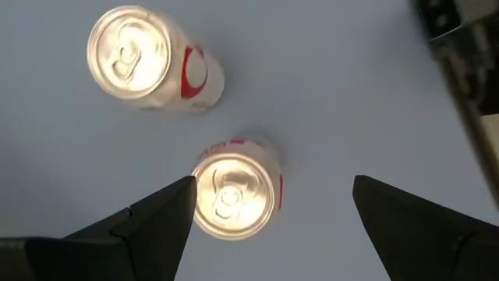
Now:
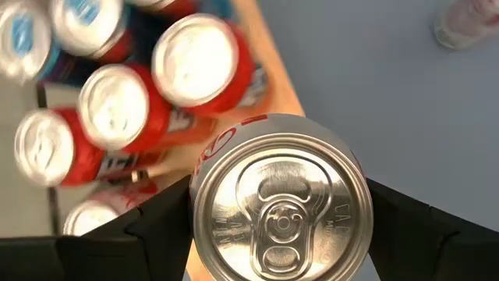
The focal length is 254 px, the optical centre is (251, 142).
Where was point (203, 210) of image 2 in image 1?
moved
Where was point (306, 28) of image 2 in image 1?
[38, 121]
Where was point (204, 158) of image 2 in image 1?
moved
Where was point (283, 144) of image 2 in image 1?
moved
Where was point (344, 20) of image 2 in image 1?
[78, 98]
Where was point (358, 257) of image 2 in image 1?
moved
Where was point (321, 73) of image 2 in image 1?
[76, 171]
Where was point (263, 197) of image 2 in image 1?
moved
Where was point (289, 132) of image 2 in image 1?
moved
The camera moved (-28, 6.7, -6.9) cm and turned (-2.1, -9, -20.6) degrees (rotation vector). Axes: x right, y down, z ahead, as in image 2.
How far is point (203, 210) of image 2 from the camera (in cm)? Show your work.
Match in image 1: it moved, so can't triangulate
Depth ≈ 8.9 cm
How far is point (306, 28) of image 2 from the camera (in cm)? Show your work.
Match in image 1: (38, 121)
Lens distortion: small
Corrected for the turn = (38, 121) rotated by (2.1, 9, 20.6) degrees = (116, 54)
Disparity in x = 116 − 306 = -190 px
Pixels from centre = 116 − 251 = -135 px
Depth = (focal length × move right − pixels from centre × move ahead) / disparity = (254 × (-28) − (-135) × (-6.9)) / (-190) = (-7112 − 931.5) / (-190) = -8043.5 / (-190) = 42.3 cm
